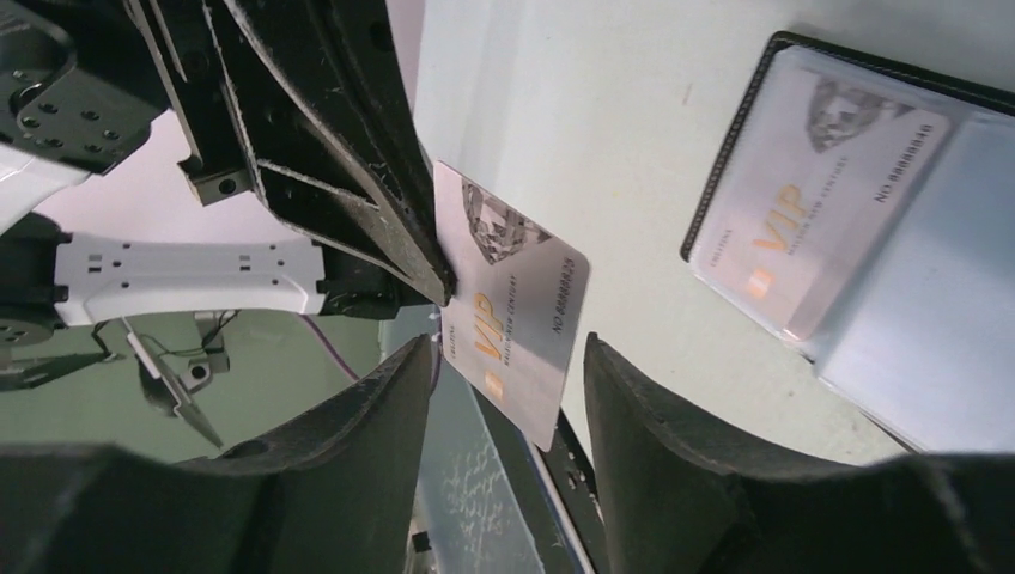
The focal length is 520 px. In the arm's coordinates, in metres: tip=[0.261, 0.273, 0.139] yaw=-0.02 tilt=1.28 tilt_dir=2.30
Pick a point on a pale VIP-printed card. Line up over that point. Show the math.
Pale VIP-printed card: at (512, 292)
Spot straight below the gripper: (516, 344)
Gap right in the image ≈ 0.010 m
Gap up in the image ≈ 0.016 m
Image right, in the arm's axes = (cos(yaw), sin(yaw)) = (cos(-0.02), sin(-0.02)) = (1.000, -0.020)
Image up, in the arm's axes = (-sin(yaw), cos(yaw)) = (0.020, 1.000)
Move = gap right × image right + gap up × image up = 0.010 × (1.000, -0.020) + 0.016 × (0.020, 1.000) = (0.010, 0.016) m
Target = tip + move = (0.261, 0.273) + (0.010, 0.016) = (0.271, 0.289) m
Distance to move = √(0.010² + 0.016²) = 0.019 m
Lined up before the move (within 0.02 m)? 0.019 < 0.02, so yes
